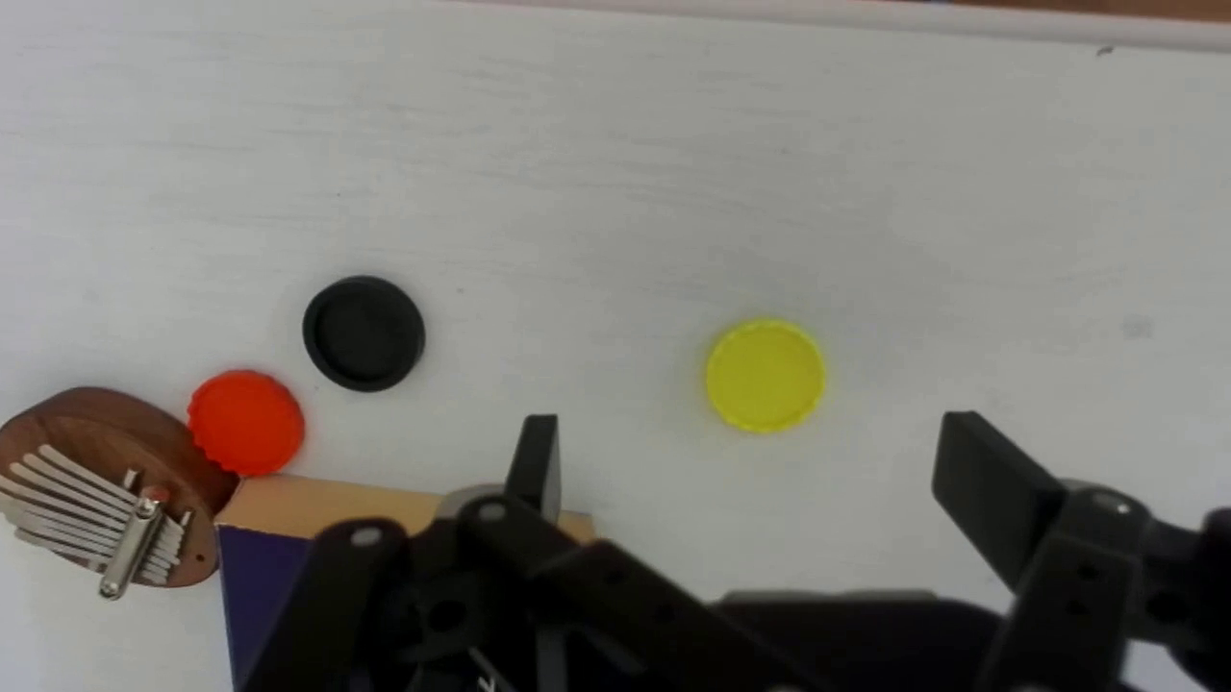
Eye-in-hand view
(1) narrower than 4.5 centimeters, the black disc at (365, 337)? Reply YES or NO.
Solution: YES.
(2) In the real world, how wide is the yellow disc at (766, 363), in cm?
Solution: 3.1 centimeters.
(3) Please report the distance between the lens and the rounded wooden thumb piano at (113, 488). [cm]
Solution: 19.6 centimeters.
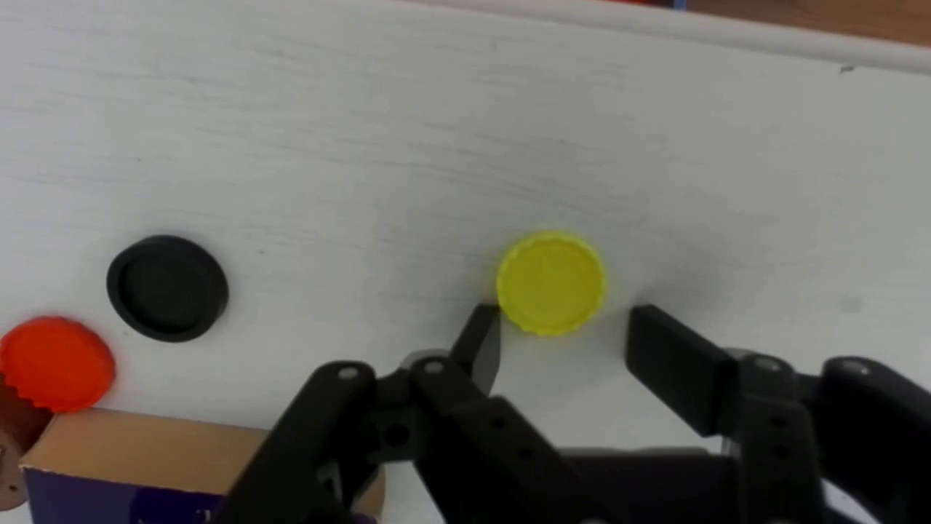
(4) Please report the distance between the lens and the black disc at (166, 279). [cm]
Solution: 15.5 centimeters.
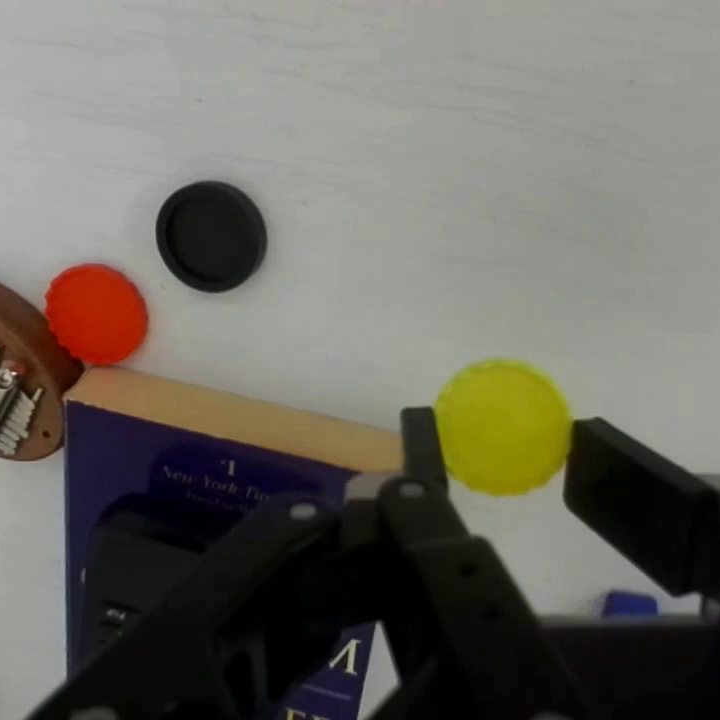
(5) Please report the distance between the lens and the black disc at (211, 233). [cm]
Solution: 21.4 centimeters.
